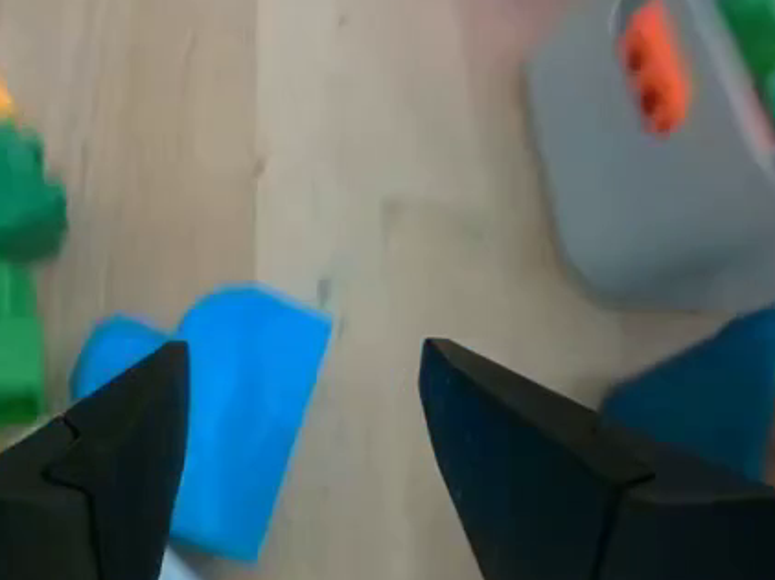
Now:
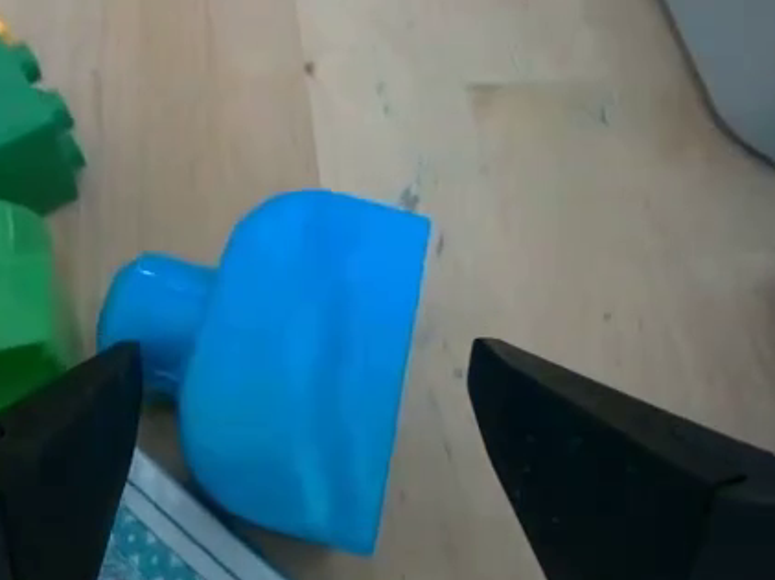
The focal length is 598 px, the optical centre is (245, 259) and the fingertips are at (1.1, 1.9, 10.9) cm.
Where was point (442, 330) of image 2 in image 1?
[331, 401]
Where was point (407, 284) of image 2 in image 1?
[307, 369]
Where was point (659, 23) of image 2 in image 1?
[528, 164]
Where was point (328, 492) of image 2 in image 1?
[227, 515]
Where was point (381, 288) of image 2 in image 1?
[291, 377]
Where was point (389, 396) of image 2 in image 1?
[283, 449]
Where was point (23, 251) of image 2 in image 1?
[16, 314]
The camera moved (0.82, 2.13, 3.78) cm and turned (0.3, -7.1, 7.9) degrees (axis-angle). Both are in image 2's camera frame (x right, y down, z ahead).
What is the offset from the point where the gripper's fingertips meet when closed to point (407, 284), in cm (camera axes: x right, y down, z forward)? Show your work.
In image 1: (307, 369)
Lens distortion: small
With the camera's turn undone = (307, 369) rotated by (-0.3, 7.1, -7.9) degrees = (398, 360)
Shift in y = 360 - 284 = 76 px
Pixels from centre = 360 - 259 = 101 px
Depth = (focal length * move down - pixels from centre * move ahead) / shift = (598 * 2.13 - 101 * 3.78) / 76 = (1273.74 - 381.78) / 76 = 891.96 / 76 = 11.7 cm
Right of the camera = (x - centre x) * depth / focal length = (407 - 245) * 11.7 / 598 = 3.2 cm
Down from the camera = (y - centre y) * depth / focal length = (284 - 259) * 11.7 / 598 = 0.5 cm
Offset = (right, down, depth) - fingertips = (3.2, 0.5, 11.7) - (1.1, 1.9, 10.9) = (2.1, -1.4, 0.8) cm
If I closed now, would that point be between the fingertips? maybe
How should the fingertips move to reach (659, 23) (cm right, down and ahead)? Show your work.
In image 1: (528, 164)
Lens distortion: small
With the camera's turn undone = (528, 164) rotated by (-0.3, 7.1, -7.9) degrees = (607, 115)
Shift in y = 115 - 23 = 92 px
Pixels from centre = 115 - 259 = -144 px
Depth = (focal length * move down - pixels from centre * move ahead) / shift = (598 * 2.13 - (-144) * 3.78) / 92 = (1273.74 - (-544.32)) / 92 = 1818.06 / 92 = 19.8 cm
Right of the camera: about 13.9 cm
Down from the camera: about -7.9 cm
Offset = (right, down, depth) - fingertips = (13.9, -7.9, 19.8) - (1.1, 1.9, 10.9) = (12.8, -9.8, 8.9) cm
If I closed now, would that point be between the fingertips? no
